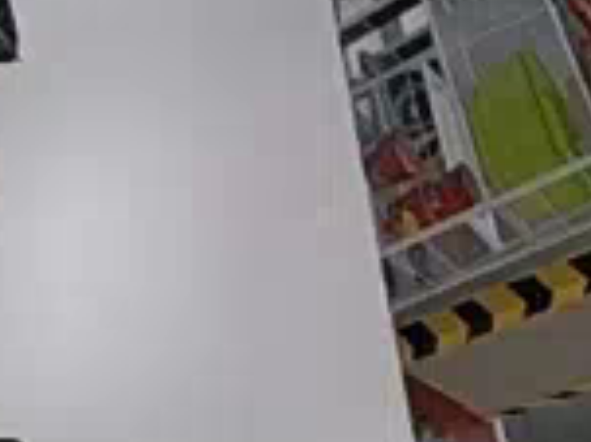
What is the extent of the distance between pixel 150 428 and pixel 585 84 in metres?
1.565

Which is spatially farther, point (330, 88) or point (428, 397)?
point (428, 397)

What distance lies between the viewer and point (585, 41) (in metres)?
1.874

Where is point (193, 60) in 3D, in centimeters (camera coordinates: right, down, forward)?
(-7.0, -11.3, 60.7)

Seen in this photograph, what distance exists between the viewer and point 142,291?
0.449m

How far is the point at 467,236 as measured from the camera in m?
1.965

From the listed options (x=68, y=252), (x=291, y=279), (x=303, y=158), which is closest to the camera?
(x=68, y=252)

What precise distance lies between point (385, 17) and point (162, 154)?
6.214 feet

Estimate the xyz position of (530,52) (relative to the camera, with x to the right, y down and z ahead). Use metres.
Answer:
(0.545, -0.388, 1.946)

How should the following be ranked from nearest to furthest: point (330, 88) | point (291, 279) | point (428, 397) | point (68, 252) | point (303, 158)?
point (68, 252) → point (291, 279) → point (303, 158) → point (330, 88) → point (428, 397)

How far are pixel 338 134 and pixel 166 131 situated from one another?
0.873 feet

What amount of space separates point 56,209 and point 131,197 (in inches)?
2.41

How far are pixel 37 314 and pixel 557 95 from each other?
170.6cm

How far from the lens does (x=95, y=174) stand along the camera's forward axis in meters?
0.462

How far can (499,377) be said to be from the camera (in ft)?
9.298

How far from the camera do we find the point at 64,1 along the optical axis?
0.508m

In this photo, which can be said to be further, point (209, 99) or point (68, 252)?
point (209, 99)

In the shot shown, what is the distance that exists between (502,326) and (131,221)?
2.157 metres

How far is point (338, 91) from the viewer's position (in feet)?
2.710

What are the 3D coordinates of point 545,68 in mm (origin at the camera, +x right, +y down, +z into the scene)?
(583, -354, 1950)

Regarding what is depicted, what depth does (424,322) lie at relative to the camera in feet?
8.389

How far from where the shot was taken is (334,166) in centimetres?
73.8

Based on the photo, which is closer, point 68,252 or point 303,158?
point 68,252
